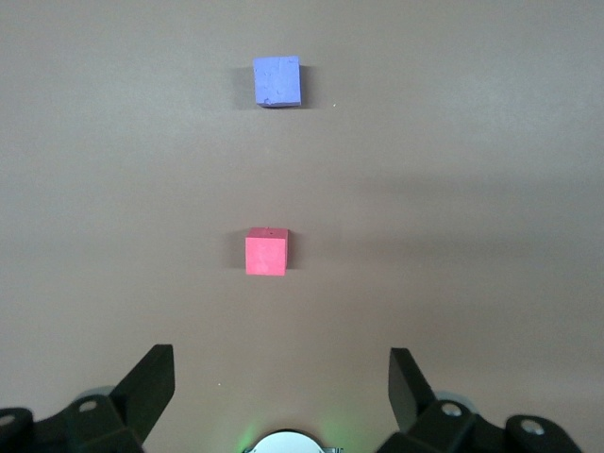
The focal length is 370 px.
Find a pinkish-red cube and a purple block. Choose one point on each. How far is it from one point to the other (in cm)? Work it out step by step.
Pinkish-red cube: at (265, 243), depth ≈ 54.7 cm
Purple block: at (276, 73), depth ≈ 48.6 cm
Gap across the image ≈ 23.0 cm
Depth gap = 54.7 − 48.6 = 6.1 cm
Distance = √(gap across the image² + depth gap²) = √(23.0² + 6.1²) = 23.8 cm
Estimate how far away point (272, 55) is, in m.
0.54
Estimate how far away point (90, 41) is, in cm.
53.3
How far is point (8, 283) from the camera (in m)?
0.63
